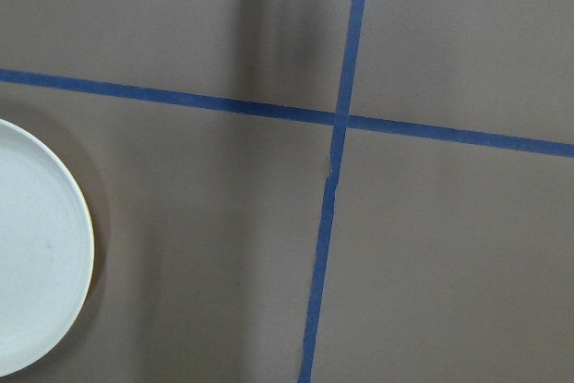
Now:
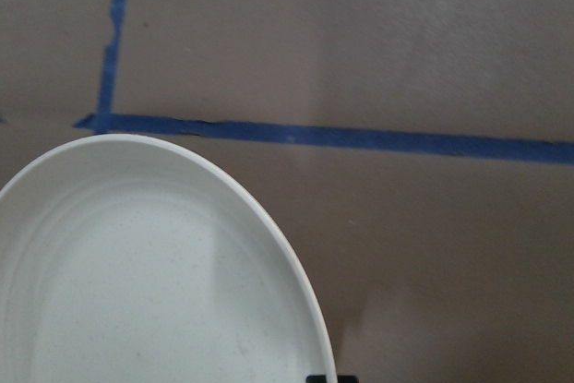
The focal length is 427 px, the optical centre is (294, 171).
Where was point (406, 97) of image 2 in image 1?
[49, 52]
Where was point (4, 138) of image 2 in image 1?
out of view
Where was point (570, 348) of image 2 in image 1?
[131, 199]
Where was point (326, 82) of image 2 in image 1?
[0, 38]
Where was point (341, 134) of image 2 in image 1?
[9, 73]
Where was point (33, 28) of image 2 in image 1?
out of view
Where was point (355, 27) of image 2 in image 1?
[19, 3]
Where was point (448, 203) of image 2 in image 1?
[71, 118]
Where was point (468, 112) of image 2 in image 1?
[84, 64]
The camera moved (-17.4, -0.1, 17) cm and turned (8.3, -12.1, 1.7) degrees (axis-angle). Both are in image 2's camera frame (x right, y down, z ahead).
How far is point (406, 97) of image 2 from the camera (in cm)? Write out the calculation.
In image 1: (49, 52)
Lens distortion: small
Corrected for the turn = (49, 52) rotated by (-8.3, 12.1, -1.7) degrees = (160, 129)
Disparity in x = 160 - 406 = -246 px
Pixels from centre = 160 - 294 = -134 px
Depth = (focal length × move right - pixels from centre × move ahead) / disparity = (427 × (-17.4) - (-134) × 17) / (-246) = (-7429.8 - (-2278)) / (-246) = -5151.8 / (-246) = 20.9 cm
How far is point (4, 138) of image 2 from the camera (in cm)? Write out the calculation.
In image 1: out of view, so can't triangulate
Depth ≈ 26.1 cm
